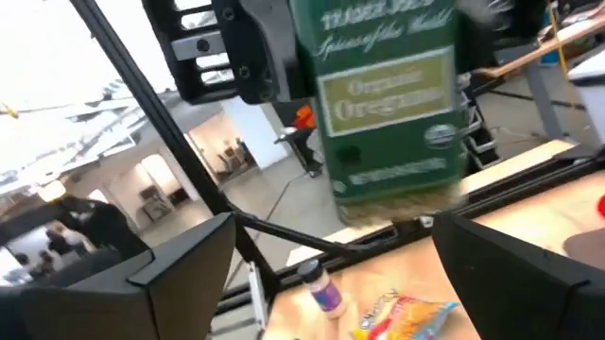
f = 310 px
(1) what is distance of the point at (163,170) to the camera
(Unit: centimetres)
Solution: 469.8 cm
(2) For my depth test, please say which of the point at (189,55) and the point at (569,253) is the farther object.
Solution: The point at (569,253)
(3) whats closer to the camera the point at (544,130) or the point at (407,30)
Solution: The point at (407,30)
